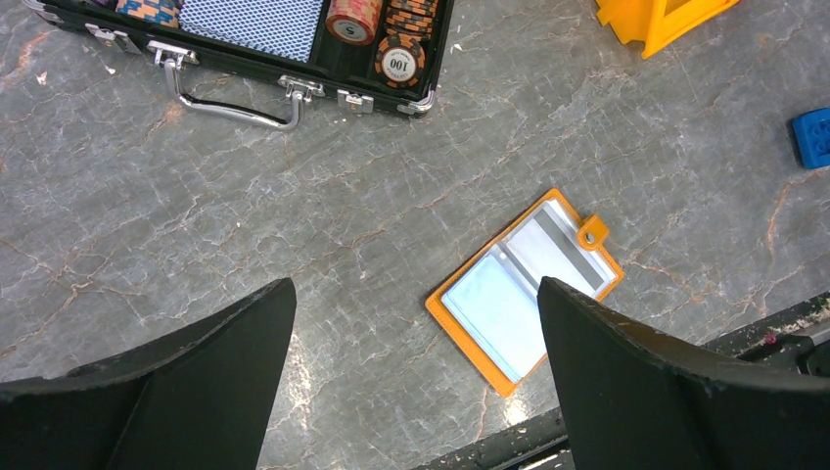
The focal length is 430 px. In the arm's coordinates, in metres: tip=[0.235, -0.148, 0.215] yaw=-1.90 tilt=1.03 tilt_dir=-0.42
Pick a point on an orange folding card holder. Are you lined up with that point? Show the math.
Orange folding card holder: at (592, 234)
Where the gripper would land if lowered straight down: (381, 295)
Offset right in the image ~ 0.176 m
Offset up in the image ~ 0.051 m
Image right, in the arm's axes = (cos(yaw), sin(yaw)) = (cos(-1.90), sin(-1.90)) = (-0.323, -0.946)
Image up, in the arm's axes = (-sin(yaw), cos(yaw)) = (0.946, -0.323)
Move = offset right * image right + offset up * image up = 0.176 * (-0.323, -0.946) + 0.051 * (0.946, -0.323) = (-0.009, -0.183) m
New position = tip + move = (0.235, -0.148) + (-0.009, -0.183) = (0.226, -0.331) m
Length of the move = sqrt((-0.009)**2 + (-0.183)**2) = 0.183 m
Lined up (within 0.02 m)? 0.183 >= 0.02, so no
